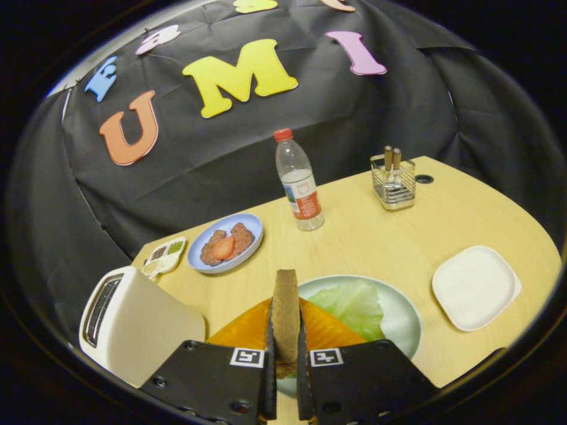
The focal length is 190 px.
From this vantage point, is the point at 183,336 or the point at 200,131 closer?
the point at 183,336

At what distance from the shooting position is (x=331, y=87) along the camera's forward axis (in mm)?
530

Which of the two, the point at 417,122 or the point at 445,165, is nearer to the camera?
the point at 445,165

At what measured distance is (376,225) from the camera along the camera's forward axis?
0.348 metres

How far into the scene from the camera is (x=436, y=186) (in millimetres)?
388

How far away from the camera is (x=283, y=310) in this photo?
10.7 centimetres

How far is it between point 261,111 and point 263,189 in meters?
0.335

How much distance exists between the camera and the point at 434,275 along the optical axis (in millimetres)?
189

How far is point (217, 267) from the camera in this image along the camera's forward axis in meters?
0.341

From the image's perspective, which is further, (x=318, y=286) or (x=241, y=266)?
(x=241, y=266)

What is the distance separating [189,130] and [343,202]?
1.957 ft

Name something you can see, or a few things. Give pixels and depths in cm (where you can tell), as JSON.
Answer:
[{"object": "toaster", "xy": [135, 321]}, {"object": "water bottle", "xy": [298, 183]}, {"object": "pale green plate", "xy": [401, 321], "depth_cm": 15.5}, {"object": "small divided dish", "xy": [165, 257], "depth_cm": 46.4}, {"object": "square white tray", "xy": [475, 286]}, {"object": "leafy greens", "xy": [352, 303]}]

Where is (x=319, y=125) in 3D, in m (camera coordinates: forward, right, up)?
(0.609, 0.125, 0.360)

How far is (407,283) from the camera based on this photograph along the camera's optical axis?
0.209 meters

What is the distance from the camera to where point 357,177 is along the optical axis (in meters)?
0.597

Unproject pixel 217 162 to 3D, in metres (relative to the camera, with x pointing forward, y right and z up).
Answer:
(0.641, -0.242, 0.210)

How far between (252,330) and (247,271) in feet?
0.898

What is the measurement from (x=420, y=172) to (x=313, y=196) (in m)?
0.413
